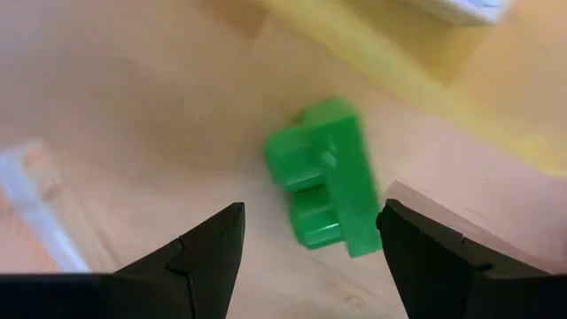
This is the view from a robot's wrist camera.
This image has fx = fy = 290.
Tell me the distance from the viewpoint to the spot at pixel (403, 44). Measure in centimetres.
The camera is 12.7 cm from the spot at pixel (403, 44).
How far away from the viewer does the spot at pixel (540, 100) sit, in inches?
Looks like 5.9 in.
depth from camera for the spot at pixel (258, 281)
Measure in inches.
Around 6.1 in.
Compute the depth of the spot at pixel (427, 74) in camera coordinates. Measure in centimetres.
Roughly 13.3 cm.
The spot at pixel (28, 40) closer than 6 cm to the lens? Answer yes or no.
No
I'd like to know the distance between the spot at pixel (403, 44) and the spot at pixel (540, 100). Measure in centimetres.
roughly 8.6 cm
